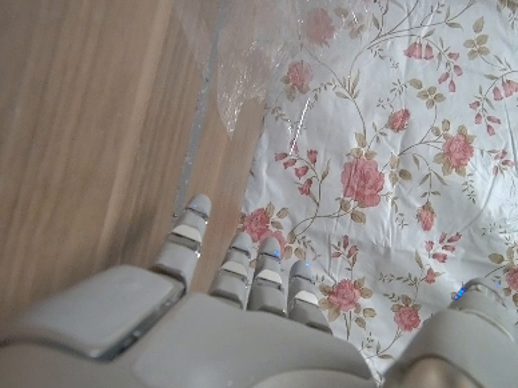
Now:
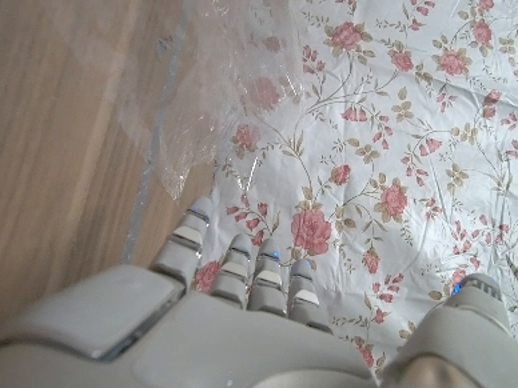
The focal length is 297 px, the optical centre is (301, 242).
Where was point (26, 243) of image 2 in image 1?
[92, 134]
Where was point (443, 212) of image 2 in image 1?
[515, 166]
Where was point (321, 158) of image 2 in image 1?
[377, 101]
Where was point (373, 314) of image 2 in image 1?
[423, 273]
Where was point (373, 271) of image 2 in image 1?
[427, 228]
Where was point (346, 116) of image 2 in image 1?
[409, 53]
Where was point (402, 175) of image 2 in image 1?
[470, 122]
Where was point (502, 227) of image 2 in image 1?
out of view
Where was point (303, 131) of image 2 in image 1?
[360, 70]
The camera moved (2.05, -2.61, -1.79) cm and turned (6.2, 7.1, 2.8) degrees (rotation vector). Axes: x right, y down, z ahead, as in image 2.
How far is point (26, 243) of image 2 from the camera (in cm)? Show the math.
Match in image 1: (92, 134)
Lens distortion: small, but non-square pixels can throw off triangulation
Depth ≈ 14.1 cm
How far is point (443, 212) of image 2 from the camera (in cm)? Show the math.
Match in image 1: (515, 166)
Lens distortion: small, but non-square pixels can throw off triangulation
Depth ≈ 62.1 cm
